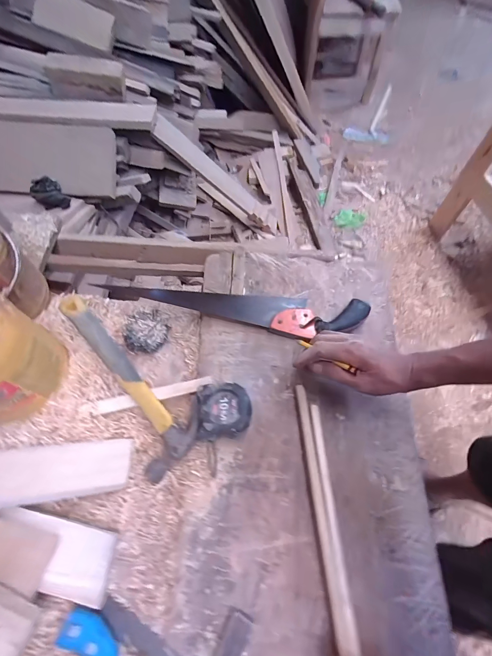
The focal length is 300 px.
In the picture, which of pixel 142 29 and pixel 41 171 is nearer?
pixel 41 171

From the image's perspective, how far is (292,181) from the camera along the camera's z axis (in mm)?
1572

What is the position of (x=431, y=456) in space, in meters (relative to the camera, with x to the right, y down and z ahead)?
(0.707, 0.490, 1.159)

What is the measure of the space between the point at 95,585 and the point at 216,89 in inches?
73.66

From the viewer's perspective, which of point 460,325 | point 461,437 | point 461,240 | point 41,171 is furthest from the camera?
point 461,240

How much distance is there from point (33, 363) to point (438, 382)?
552 mm

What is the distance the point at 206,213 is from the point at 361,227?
30.45 inches

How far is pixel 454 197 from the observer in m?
1.509

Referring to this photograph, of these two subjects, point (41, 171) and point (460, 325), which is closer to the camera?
point (41, 171)

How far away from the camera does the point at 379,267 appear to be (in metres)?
1.456

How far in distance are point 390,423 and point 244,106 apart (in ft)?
5.913

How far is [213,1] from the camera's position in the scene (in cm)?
119.4

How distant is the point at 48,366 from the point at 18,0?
1.188 m

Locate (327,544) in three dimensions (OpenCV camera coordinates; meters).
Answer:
(0.111, 0.296, 0.416)

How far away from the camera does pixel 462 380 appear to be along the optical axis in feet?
1.305

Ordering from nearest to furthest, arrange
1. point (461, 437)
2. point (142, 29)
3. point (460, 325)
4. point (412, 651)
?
1. point (412, 651)
2. point (142, 29)
3. point (461, 437)
4. point (460, 325)

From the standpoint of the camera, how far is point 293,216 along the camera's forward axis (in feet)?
4.887

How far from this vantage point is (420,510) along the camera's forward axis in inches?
17.14

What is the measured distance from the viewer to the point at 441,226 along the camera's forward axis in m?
1.643

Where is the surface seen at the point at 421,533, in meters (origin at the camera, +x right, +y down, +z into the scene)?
(0.242, 0.284, 0.420)

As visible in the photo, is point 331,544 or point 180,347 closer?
point 331,544

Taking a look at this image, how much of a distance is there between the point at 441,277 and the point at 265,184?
0.998 metres

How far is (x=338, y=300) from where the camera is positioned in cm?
59.3
